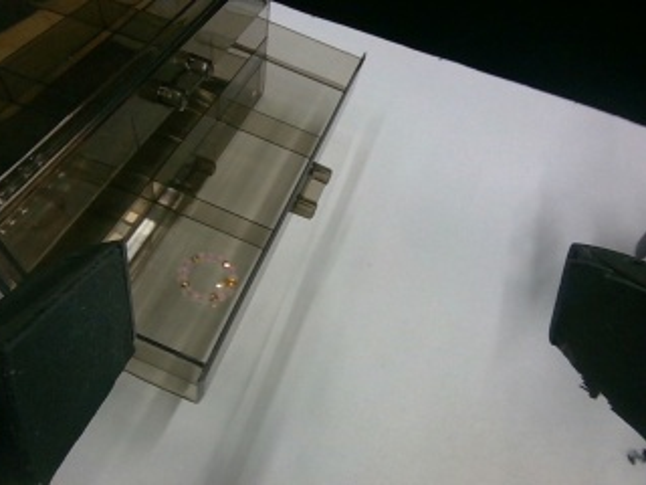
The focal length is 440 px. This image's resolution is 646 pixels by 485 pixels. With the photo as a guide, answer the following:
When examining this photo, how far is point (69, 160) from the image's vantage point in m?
0.145

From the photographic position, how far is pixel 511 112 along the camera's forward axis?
0.374 metres

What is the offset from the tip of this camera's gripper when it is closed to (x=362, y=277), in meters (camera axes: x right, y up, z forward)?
(0.019, -0.013, 0.143)

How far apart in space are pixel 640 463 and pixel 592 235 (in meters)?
0.145

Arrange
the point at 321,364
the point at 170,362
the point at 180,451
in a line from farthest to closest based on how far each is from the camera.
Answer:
1. the point at 321,364
2. the point at 180,451
3. the point at 170,362

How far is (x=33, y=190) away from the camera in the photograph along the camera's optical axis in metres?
0.132

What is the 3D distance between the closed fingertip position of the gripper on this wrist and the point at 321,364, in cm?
12.3

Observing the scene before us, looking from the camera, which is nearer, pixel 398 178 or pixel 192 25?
pixel 192 25

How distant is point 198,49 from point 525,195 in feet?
0.792

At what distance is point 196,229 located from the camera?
0.837ft

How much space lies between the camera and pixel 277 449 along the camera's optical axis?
198mm

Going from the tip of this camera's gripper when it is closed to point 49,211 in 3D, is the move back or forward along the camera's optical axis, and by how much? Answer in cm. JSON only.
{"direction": "forward", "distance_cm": 3.0}

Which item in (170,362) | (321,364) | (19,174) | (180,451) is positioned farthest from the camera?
(321,364)

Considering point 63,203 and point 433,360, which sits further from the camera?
point 433,360

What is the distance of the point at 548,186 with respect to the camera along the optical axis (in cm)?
32.9

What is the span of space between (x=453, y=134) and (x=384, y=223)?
0.113 m

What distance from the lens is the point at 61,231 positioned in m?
0.154

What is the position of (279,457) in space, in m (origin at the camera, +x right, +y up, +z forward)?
(-0.020, -0.097, 0.196)

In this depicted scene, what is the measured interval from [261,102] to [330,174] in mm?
122

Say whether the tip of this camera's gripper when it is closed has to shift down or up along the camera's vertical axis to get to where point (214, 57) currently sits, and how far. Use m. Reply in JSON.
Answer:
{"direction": "up", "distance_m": 0.104}

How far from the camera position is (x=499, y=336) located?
25.1 cm

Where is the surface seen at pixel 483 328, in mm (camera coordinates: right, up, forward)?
(91, -49, 253)

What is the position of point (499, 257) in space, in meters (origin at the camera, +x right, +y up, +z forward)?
(0.112, -0.010, 0.284)

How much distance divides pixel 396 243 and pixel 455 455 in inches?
4.77

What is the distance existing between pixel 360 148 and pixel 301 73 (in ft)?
0.217

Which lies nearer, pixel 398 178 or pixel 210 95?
pixel 210 95

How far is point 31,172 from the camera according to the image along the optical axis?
13.1cm
